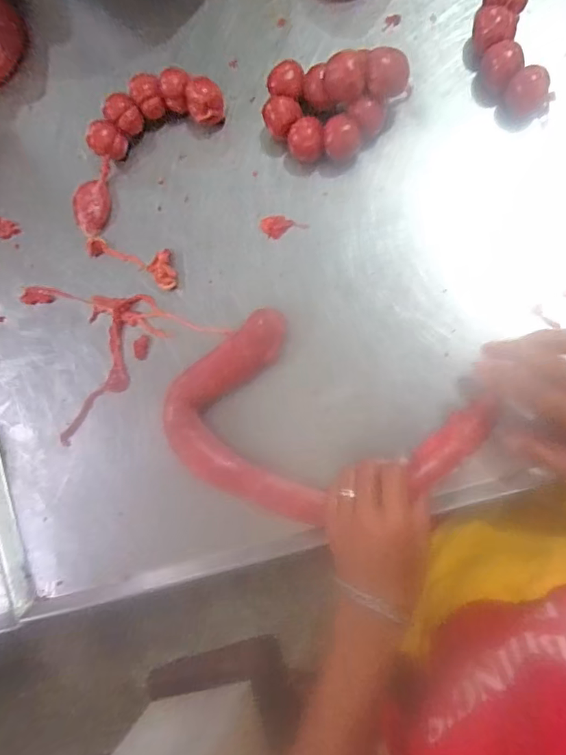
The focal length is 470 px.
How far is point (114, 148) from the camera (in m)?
0.440
